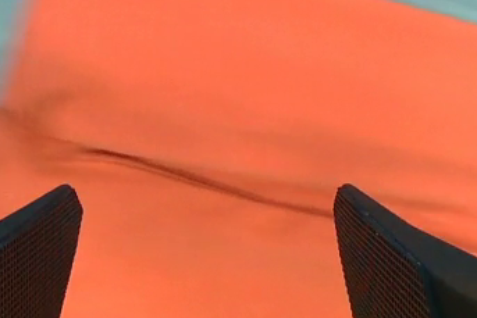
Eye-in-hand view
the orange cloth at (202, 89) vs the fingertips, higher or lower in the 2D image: higher
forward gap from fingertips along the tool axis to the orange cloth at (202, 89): 0.09 meters
